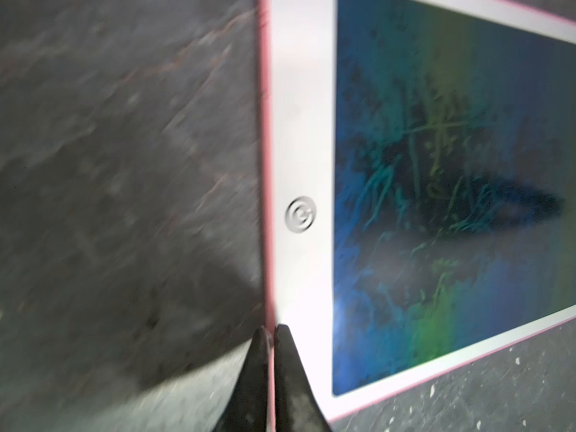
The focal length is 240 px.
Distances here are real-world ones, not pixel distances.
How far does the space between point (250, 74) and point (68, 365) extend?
109 mm

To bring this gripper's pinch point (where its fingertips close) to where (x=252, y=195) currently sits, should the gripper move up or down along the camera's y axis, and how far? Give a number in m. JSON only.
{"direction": "up", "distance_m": 0.055}

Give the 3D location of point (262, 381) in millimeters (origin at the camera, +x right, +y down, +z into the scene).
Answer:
(-8, 45, 71)

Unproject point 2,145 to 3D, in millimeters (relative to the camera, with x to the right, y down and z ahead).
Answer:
(-80, -18, 61)

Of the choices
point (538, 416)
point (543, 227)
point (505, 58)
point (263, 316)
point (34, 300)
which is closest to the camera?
point (34, 300)

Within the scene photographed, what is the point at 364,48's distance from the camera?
0.10m

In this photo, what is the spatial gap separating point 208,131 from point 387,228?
0.289 feet

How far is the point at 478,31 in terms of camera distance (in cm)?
11.6

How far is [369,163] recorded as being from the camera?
10.6 centimetres

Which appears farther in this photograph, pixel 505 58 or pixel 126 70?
pixel 505 58

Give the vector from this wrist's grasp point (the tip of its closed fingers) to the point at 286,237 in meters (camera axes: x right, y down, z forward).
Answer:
(0.006, -0.040, 0.002)

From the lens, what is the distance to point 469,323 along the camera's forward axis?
14.9 centimetres

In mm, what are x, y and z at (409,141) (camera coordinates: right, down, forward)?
(54, -32, 112)

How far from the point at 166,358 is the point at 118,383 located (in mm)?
16

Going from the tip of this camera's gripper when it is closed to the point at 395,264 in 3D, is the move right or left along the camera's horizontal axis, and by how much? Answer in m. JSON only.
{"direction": "right", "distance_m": 0.059}

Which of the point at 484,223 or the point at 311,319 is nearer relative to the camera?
the point at 311,319

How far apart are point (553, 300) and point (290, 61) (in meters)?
0.23

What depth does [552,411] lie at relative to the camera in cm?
20.7

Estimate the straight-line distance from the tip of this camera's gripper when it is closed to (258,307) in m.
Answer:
0.01

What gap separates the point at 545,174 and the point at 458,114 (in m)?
0.08

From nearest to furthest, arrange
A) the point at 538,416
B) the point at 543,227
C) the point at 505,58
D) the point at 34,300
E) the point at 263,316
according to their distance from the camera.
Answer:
the point at 34,300, the point at 263,316, the point at 505,58, the point at 543,227, the point at 538,416

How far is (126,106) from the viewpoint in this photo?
7.1 cm

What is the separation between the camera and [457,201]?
12.9 centimetres

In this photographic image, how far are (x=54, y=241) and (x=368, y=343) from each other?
0.435 ft

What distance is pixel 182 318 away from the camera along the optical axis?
86mm

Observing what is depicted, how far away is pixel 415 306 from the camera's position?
13.2 cm
